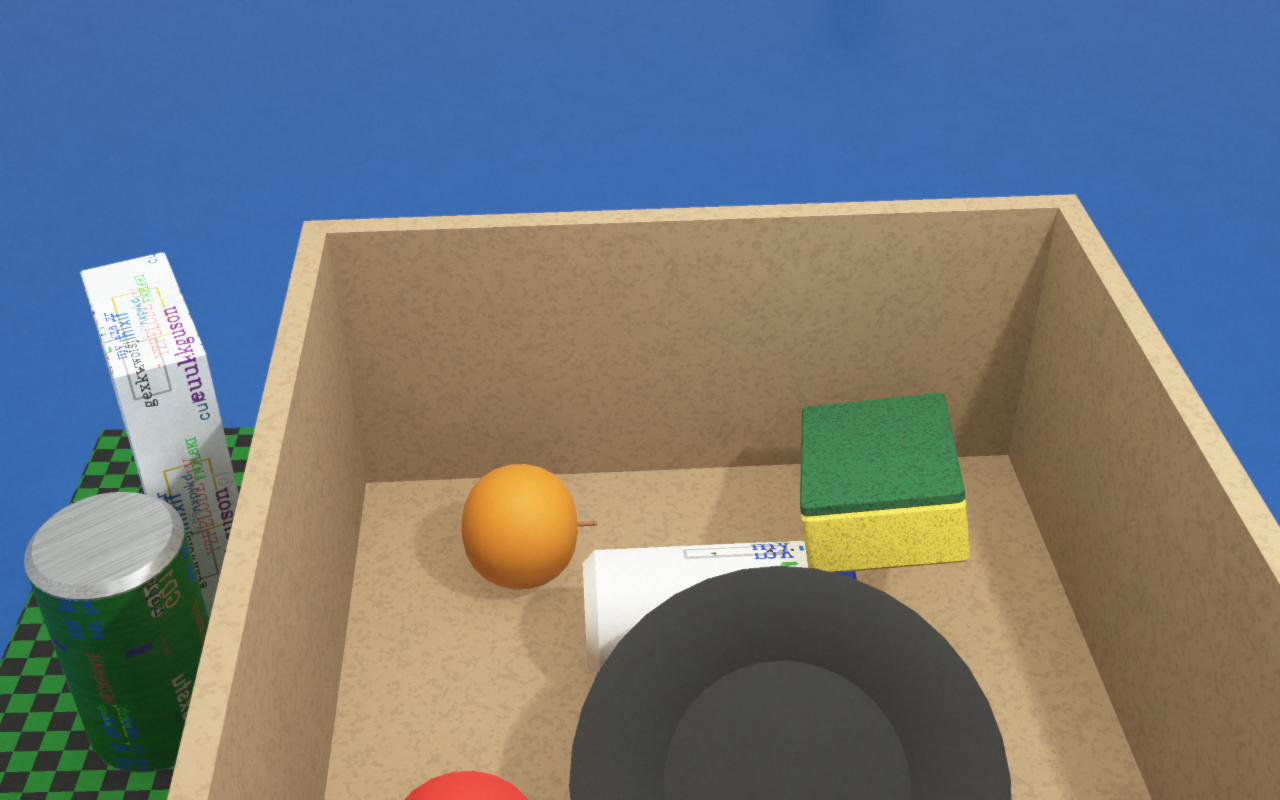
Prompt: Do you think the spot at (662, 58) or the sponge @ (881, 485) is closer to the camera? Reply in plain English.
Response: It looks like the sponge @ (881, 485) is nearer.

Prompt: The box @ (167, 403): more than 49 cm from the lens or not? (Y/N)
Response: Y.

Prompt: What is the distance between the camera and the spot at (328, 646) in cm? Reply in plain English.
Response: Looks like 67.1 cm.

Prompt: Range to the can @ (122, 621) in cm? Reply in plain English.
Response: 59.6 cm, roughly.

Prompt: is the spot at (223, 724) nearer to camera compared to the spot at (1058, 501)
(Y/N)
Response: Y.

